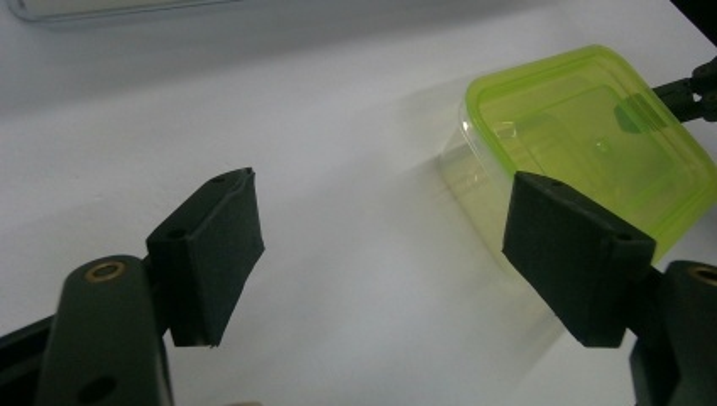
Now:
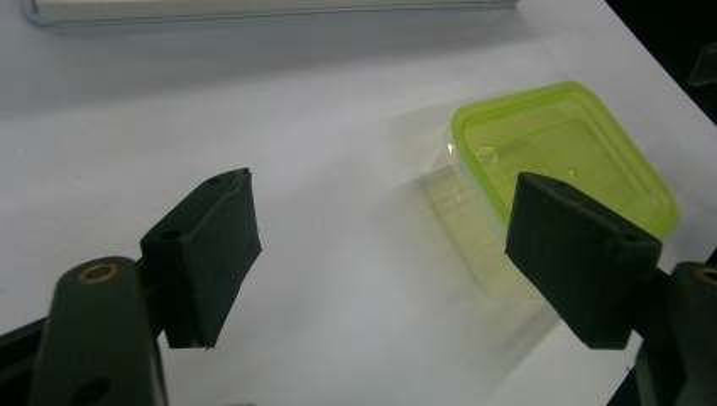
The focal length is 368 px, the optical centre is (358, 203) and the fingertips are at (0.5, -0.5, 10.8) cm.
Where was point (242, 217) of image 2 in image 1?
[246, 216]
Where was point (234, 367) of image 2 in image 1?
[241, 366]
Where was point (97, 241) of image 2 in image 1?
[99, 240]
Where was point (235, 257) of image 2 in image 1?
[239, 256]
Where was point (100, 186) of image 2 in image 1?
[100, 185]
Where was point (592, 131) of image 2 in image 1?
[621, 98]
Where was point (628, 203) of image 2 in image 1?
[663, 173]
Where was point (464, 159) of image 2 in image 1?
[480, 137]
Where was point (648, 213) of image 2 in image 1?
[686, 185]
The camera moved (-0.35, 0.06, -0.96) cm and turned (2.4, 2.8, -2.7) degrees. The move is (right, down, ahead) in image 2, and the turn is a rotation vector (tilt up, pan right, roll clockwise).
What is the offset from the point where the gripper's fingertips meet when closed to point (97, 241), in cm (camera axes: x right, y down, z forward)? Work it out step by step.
Match in image 1: (99, 240)
Lens distortion: small
Corrected for the turn = (99, 240) rotated by (-2.4, -2.8, 2.7) degrees = (68, 244)
Shift in x = 68 - 97 = -29 px
Pixels from centre = 68 - 358 = -290 px
Depth = (focal length * move right - pixels from centre * move ahead) / shift = (368 * (-0.35) - (-290) * (-0.96)) / (-29) = (-128.8 - 278.4) / (-29) = -407.2 / (-29) = 14.0 cm
Right of the camera ~ -10.1 cm
Down from the camera ~ 1.4 cm
From the fingertips = (right, down, depth) - fingertips = (-10.1, 1.4, 14.0) - (0.5, -0.5, 10.8) = (-10.6, 1.9, 3.2) cm
Between the fingers? no
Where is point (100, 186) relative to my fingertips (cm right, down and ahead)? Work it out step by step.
Match in image 1: (100, 185)
Lens distortion: small
Corrected for the turn = (100, 185) rotated by (-2.4, -2.8, 2.7) degrees = (74, 187)
Shift in x = 74 - 100 = -26 px
Pixels from centre = 74 - 358 = -284 px
Depth = (focal length * move right - pixels from centre * move ahead) / shift = (368 * (-0.35) - (-284) * (-0.96)) / (-26) = (-128.8 - 272.64) / (-26) = -401.44 / (-26) = 15.4 cm
Right of the camera = (x - centre x) * depth / focal length = (100 - 358) * 15.4 / 368 = -10.8 cm
Down from the camera = (y - centre y) * depth / focal length = (186 - 203) * 15.4 / 368 = -0.7 cm
From the fingertips = (right, down, depth) - fingertips = (-10.8, -0.7, 15.4) - (0.5, -0.5, 10.8) = (-11.3, -0.2, 4.6) cm
Between the fingers? no
